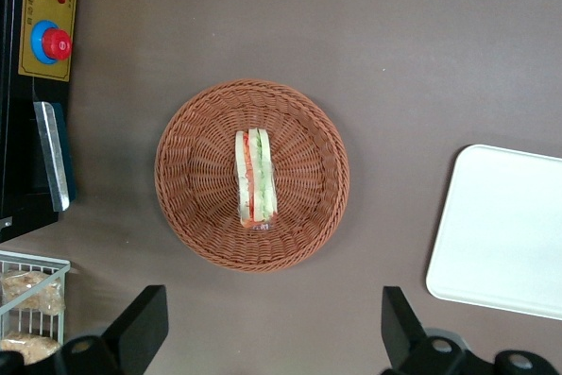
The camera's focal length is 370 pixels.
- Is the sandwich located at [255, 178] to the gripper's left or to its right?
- The sandwich located at [255, 178]? left.
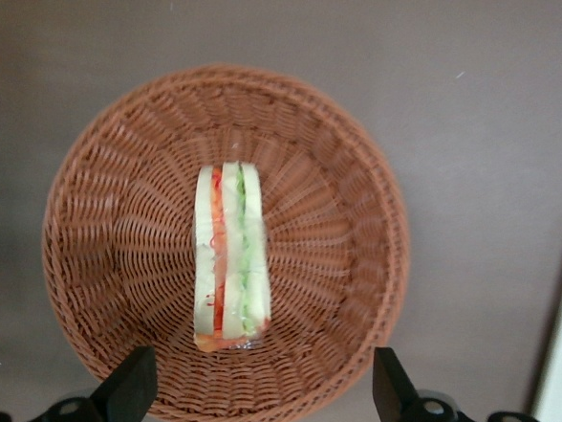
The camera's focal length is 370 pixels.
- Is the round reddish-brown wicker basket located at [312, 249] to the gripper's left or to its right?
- The round reddish-brown wicker basket located at [312, 249]? right.
